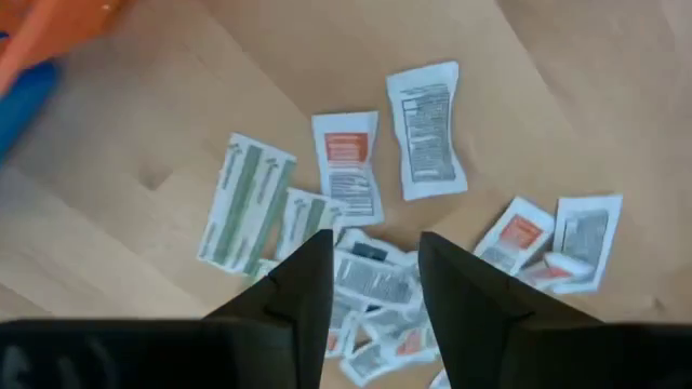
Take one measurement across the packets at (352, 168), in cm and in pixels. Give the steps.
Real size ≈ 2.6 cm
Edge pixels: (319, 170), (370, 168)
Size in the image = sqrt((370 - 319)^2 + (170 - 168)^2) = 51 px
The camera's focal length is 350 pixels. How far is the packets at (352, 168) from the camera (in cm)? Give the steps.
Depth = focal length * real size / size in the image = 350 * 2.6 / 51 = 17.8 cm
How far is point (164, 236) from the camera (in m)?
0.20
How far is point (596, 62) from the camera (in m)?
0.15
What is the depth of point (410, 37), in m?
0.15
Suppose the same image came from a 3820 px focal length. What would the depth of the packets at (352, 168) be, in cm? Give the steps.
Depth = focal length * real size / size in the image = 3820 * 2.6 / 51 = 194.7 cm
